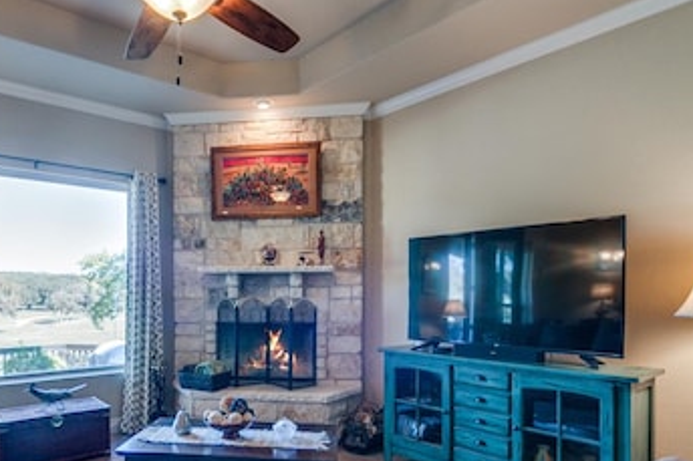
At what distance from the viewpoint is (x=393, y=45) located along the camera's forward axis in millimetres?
3668

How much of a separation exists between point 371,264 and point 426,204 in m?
0.74

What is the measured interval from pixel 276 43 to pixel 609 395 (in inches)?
102

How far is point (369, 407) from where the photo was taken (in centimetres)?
421

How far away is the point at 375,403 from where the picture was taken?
4.43 metres

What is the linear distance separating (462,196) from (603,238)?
4.09 ft

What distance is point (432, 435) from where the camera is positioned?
3.51 meters

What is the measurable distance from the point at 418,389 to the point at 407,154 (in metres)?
2.04

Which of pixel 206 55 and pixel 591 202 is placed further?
pixel 206 55

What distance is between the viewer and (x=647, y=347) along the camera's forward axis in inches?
124

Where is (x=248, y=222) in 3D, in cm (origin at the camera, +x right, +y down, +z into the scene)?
(-95, -6, 460)

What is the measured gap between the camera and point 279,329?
4.52 meters

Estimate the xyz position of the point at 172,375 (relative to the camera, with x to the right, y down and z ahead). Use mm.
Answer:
(-1710, 1415, 4444)

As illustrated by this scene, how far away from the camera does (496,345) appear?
3359 millimetres

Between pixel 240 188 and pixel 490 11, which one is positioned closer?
pixel 490 11

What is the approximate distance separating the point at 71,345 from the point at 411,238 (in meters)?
3.13

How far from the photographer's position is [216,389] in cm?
402

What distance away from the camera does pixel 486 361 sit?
10.7 ft

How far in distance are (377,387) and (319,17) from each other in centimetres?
307

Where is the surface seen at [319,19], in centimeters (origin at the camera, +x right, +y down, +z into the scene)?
(-25, -150, 384)

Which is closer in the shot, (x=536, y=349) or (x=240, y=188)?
(x=536, y=349)
